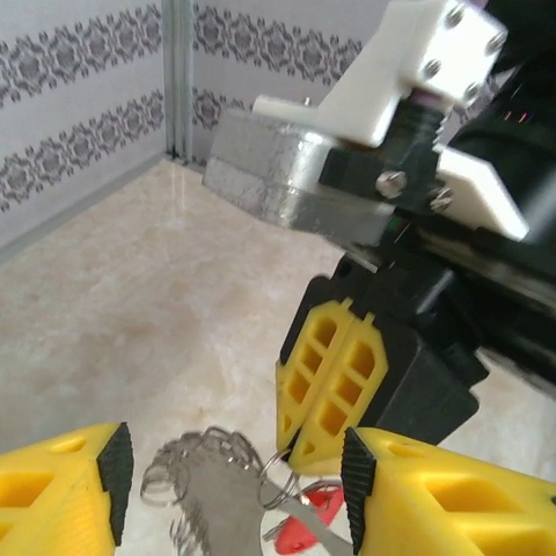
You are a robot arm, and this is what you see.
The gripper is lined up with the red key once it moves 24 mm to the right and 104 mm down.
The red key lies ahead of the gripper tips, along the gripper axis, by 51 mm.
